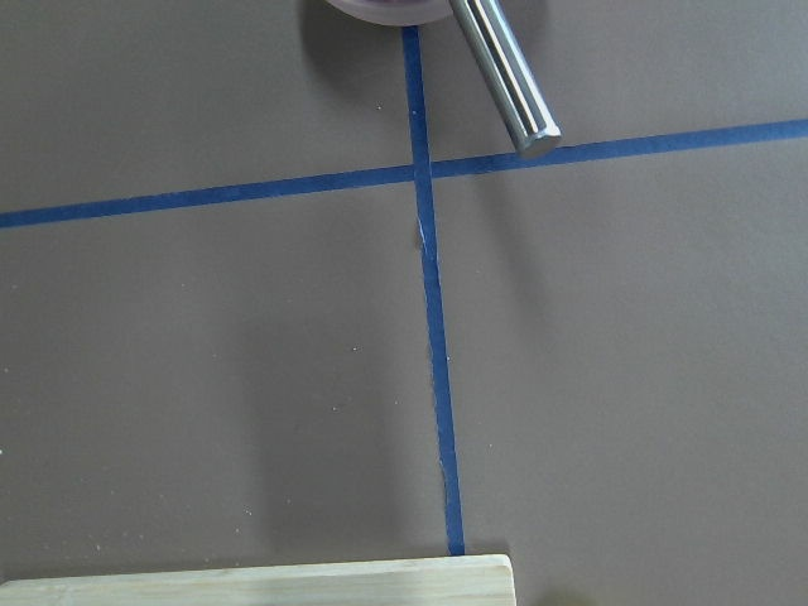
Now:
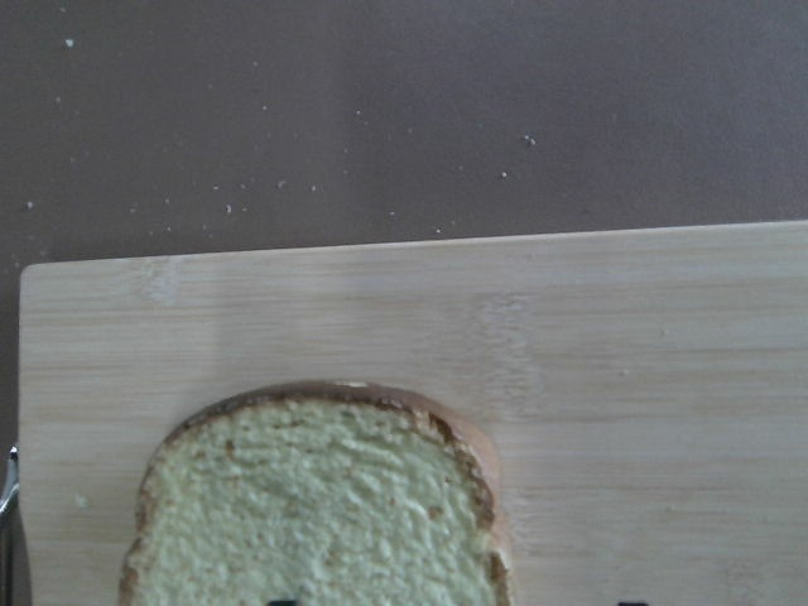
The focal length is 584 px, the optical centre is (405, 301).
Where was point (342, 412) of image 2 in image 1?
out of view
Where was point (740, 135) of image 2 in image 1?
[350, 510]
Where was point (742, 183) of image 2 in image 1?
[352, 535]
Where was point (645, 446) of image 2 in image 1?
out of view
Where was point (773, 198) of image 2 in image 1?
[367, 543]
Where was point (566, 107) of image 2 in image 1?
[267, 494]
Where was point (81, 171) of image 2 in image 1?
[15, 524]
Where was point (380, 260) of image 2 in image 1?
[172, 590]
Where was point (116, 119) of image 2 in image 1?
[31, 495]
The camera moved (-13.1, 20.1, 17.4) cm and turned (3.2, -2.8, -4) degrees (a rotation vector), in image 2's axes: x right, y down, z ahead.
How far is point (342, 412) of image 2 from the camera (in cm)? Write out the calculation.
In image 1: out of view, so can't triangulate
Depth ≈ 16.0 cm
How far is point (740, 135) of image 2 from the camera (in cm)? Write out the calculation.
In image 1: (350, 510)
Lens distortion: small
With the camera's turn undone = (350, 510) rotated by (-3.2, 2.8, 4) degrees = (362, 543)
Disparity in y = 543 - 135 = 408 px
Pixels from centre = 543 - 301 = 242 px
Depth = (focal length * move down - pixels from centre * move ahead) / disparity = (584 * 20.1 - 242 * 17.4) / 408 = (11738.4 - 4210.8) / 408 = 7527.6 / 408 = 18.4 cm
